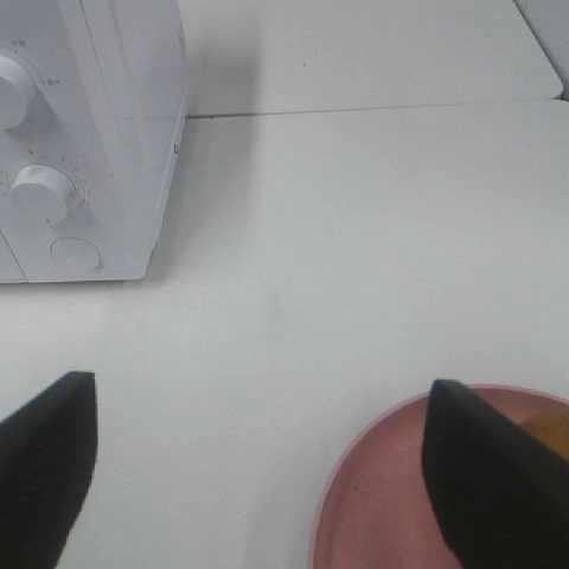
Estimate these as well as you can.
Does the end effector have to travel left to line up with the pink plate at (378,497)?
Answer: No.
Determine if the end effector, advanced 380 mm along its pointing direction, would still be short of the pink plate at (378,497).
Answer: No.
